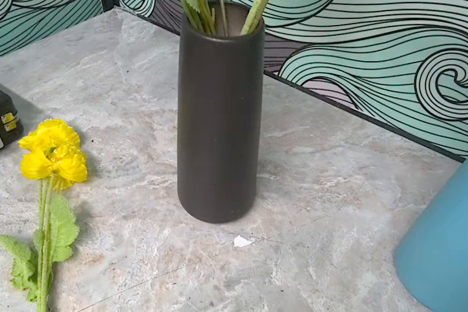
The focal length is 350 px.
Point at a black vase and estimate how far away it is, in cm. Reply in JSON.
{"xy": [220, 62], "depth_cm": 29.5}
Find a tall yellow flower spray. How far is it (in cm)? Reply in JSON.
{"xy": [52, 164], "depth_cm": 42.7}
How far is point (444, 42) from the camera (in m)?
0.504
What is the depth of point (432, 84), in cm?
54.1
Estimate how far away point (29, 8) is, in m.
0.700
